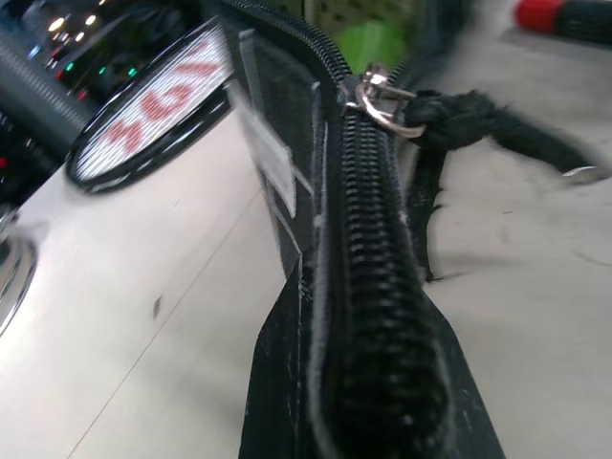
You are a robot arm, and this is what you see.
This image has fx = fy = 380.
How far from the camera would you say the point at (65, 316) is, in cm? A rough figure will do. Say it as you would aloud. twenty-eight centimetres
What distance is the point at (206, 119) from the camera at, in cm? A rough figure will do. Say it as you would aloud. thirty-five centimetres
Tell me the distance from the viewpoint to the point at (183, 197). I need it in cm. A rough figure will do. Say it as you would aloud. thirty centimetres
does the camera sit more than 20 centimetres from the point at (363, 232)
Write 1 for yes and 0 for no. 0
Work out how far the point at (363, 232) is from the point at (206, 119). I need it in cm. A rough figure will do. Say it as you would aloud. thirty-two centimetres
